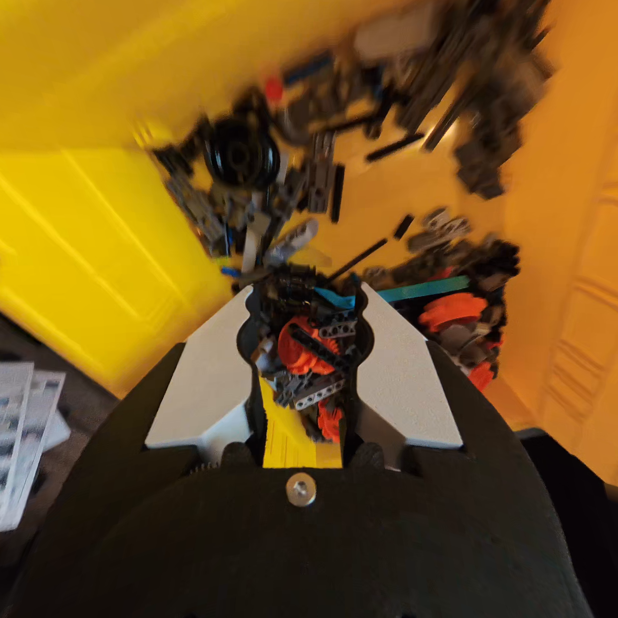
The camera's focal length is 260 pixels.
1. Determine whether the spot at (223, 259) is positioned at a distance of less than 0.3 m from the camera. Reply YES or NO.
YES
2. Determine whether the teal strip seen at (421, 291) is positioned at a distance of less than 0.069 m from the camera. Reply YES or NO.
NO
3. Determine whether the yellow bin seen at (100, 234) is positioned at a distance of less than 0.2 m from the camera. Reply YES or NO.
YES
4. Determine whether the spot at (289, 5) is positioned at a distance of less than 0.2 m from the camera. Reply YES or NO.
YES
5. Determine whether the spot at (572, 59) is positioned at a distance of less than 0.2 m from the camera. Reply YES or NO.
YES
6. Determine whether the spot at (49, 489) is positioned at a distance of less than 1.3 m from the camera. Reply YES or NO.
NO
